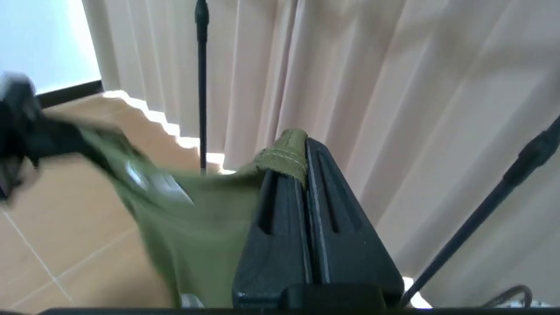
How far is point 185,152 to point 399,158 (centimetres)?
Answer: My estimate is 94.1 centimetres.
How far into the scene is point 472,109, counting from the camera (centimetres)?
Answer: The depth is 70.1 centimetres.
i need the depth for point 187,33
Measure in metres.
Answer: Somewhere near 0.953 metres.
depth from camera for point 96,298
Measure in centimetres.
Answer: I'd say 87.0 centimetres.
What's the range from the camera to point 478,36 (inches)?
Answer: Point 478,36 sits about 24.0 inches away.
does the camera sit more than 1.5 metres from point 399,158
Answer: No
